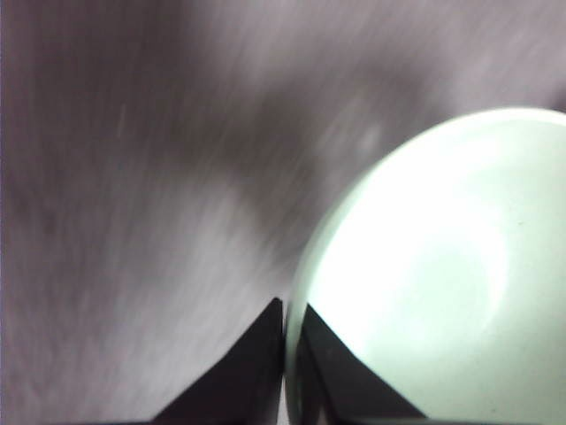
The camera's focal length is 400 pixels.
**If you measured straight from point x=10, y=335 to point x=433, y=34 with a ruler, what would you get? Give it in cm. Digits only.**
26

**Depth to point x=443, y=94, please. Give it in cm. Digits only.**
24

**Checking: how far is point x=350, y=288 from my camera right now? Give it in cm. Digits only.**
15

